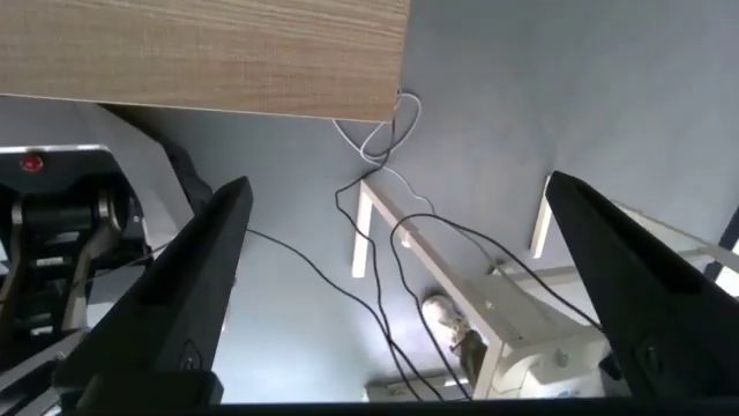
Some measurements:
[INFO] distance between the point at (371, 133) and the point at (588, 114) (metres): 0.84
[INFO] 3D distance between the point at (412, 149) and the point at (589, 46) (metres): 0.71
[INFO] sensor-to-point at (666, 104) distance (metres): 1.49
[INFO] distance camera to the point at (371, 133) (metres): 1.15
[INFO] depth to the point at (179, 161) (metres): 0.99
